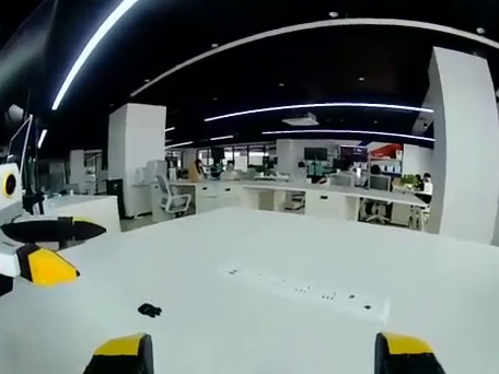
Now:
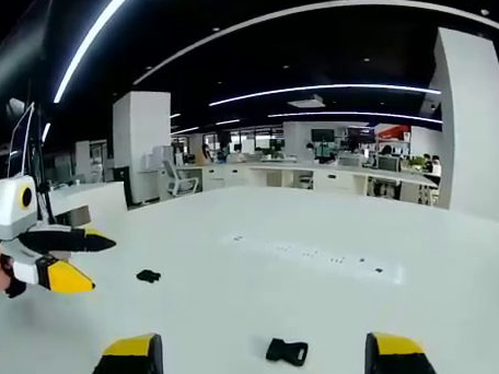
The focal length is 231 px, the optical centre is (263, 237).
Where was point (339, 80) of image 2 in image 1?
[333, 98]
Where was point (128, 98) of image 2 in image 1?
[125, 110]
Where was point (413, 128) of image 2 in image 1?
[405, 146]
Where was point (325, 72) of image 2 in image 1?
[320, 90]
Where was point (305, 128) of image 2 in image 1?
[299, 146]
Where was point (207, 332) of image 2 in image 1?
[208, 370]
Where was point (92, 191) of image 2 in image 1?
[86, 204]
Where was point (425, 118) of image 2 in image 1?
[417, 136]
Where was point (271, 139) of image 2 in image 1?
[265, 156]
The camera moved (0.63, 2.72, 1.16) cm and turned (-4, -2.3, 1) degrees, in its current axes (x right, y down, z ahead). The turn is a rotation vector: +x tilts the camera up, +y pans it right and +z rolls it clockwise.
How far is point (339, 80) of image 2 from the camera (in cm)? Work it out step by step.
Same point in image 1: (333, 98)
Lens distortion: too large to triangulate
Depth ~ 326.4 cm
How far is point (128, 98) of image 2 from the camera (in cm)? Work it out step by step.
Same point in image 1: (125, 110)
Lens distortion: too large to triangulate
Depth ~ 335.2 cm
